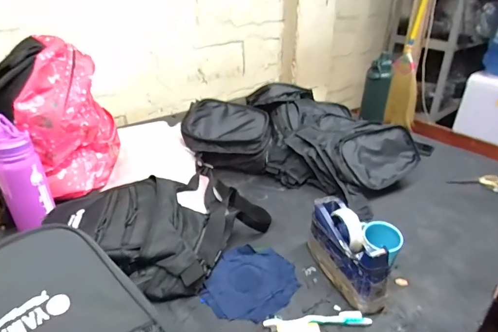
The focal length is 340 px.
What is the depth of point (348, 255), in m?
0.622
